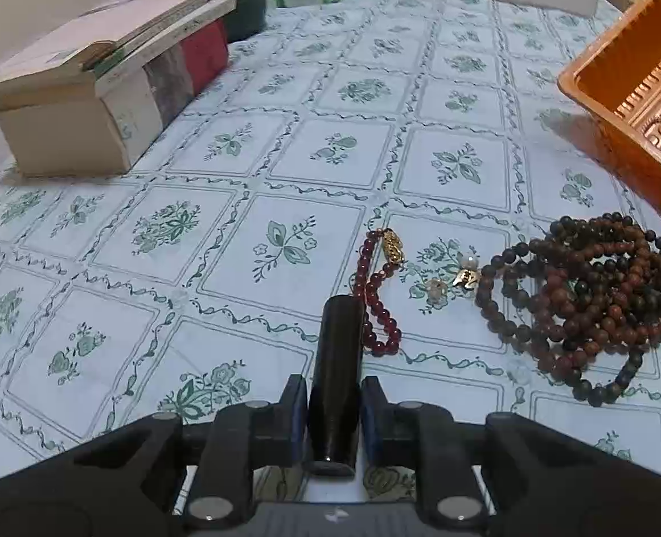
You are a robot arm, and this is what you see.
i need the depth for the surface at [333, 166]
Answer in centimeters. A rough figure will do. 27 centimeters
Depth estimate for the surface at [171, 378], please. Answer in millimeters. 180 millimeters
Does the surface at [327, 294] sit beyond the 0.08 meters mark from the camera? yep
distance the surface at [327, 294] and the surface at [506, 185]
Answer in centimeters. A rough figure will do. 14 centimeters
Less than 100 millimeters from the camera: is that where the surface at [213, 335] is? nope
